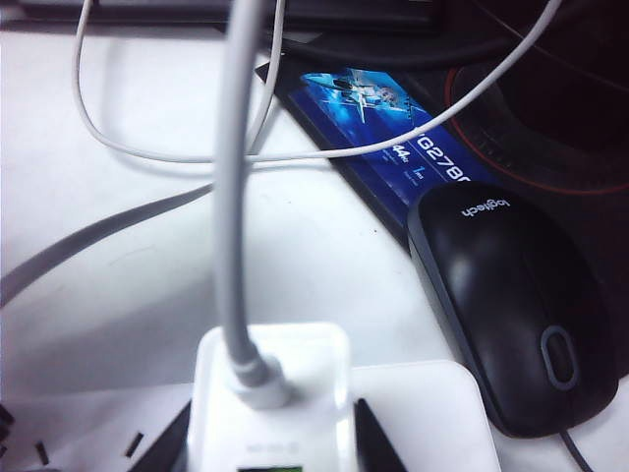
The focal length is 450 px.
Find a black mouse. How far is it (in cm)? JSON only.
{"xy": [521, 304], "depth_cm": 15.0}
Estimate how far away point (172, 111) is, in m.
0.228
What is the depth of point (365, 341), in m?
0.180
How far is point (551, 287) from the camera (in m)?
0.154
